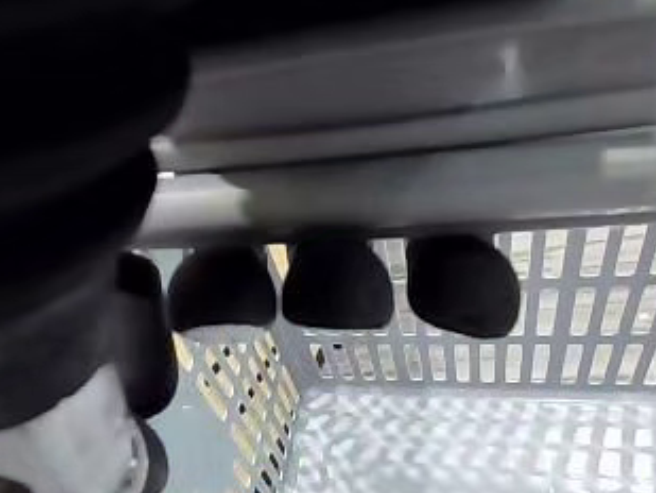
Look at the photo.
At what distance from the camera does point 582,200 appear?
Somewhere near 9.4 centimeters.
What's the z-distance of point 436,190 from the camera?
I'd estimate 9.4 centimeters.
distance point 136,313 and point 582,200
Looks like 6.3 centimeters.
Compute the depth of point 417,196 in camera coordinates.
It's about 9.4 centimeters away.
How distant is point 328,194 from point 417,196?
roughly 1.3 centimeters
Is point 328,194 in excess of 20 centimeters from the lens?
no
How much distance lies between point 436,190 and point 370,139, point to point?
Around 1.2 centimeters.
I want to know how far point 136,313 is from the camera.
Depth: 8.7 centimeters.
